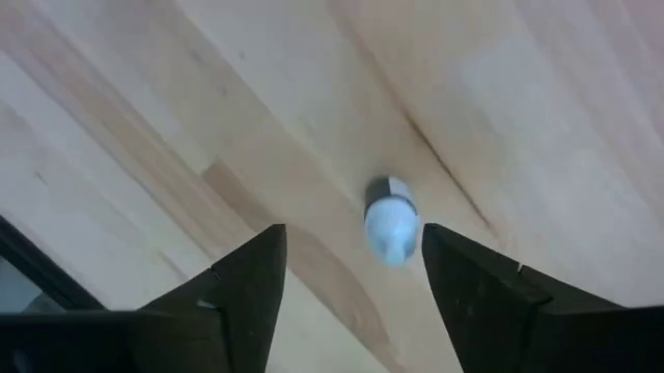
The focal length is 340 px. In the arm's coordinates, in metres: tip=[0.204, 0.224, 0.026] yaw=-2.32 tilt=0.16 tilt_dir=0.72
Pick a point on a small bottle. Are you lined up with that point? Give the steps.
Small bottle: pixel (390, 212)
Going straight down, the gripper lands at: (366, 220)
Offset right in the image ≈ 0.008 m
Offset up in the image ≈ 0.005 m
Image right, in the arm's axes = (cos(yaw), sin(yaw)) = (cos(-2.32), sin(-2.32)) = (-0.681, -0.732)
Image up, in the arm's axes = (-sin(yaw), cos(yaw)) = (0.732, -0.681)
Move = offset right × image right + offset up × image up = 0.008 × (-0.681, -0.732) + 0.005 × (0.732, -0.681) = (-0.002, -0.009) m
Goal = tip + move = (0.204, 0.224) + (-0.002, -0.009) = (0.202, 0.215) m
Length of the move = √((-0.002)² + (-0.009)²) = 0.009 m
Lined up (within 0.02 m)? 0.009 < 0.02, so yes
